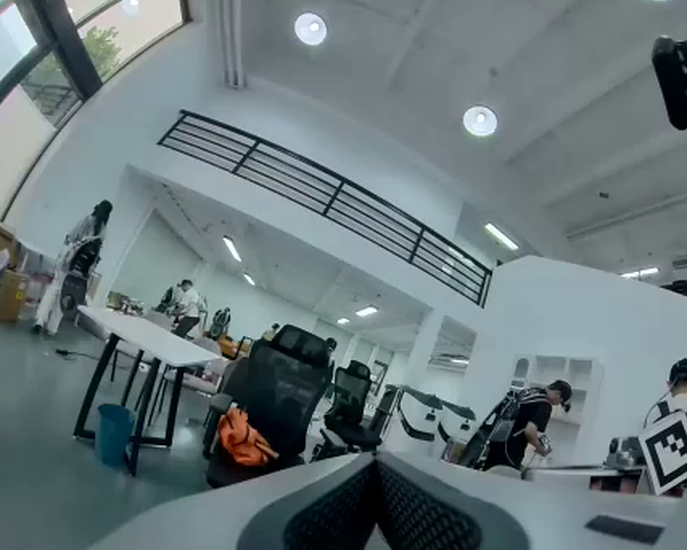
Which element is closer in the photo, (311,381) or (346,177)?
(311,381)

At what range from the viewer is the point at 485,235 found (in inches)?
217.25

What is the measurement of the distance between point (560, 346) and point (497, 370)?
93.0 cm

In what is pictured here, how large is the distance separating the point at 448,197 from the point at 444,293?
211.0 cm

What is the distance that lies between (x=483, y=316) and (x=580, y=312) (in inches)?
68.90

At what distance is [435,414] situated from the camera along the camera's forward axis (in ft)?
7.261

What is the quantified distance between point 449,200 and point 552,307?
2.876m

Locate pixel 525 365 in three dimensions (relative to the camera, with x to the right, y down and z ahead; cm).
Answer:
(207.7, 96.8, 217.4)

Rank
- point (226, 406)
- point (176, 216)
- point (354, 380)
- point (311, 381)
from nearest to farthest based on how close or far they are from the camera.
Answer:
point (226, 406)
point (311, 381)
point (354, 380)
point (176, 216)

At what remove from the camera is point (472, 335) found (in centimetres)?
378.2

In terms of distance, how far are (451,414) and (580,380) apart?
59.64 inches

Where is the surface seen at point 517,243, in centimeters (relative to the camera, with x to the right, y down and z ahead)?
(403.9, -90.9, 497.0)

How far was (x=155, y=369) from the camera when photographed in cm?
107.3

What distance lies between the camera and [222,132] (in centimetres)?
376.8

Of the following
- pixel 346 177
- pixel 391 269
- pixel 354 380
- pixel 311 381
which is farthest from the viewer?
pixel 346 177

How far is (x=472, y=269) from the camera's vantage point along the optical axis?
4082 millimetres

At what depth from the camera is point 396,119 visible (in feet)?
14.299

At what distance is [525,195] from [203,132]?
647.5cm

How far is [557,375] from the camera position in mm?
1777

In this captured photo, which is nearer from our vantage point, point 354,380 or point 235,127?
point 354,380

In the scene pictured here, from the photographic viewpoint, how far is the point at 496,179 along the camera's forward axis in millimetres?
4582

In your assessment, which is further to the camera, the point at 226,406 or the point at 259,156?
the point at 259,156

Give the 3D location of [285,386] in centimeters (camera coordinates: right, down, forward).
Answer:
(-35.1, 63.4, 130.1)
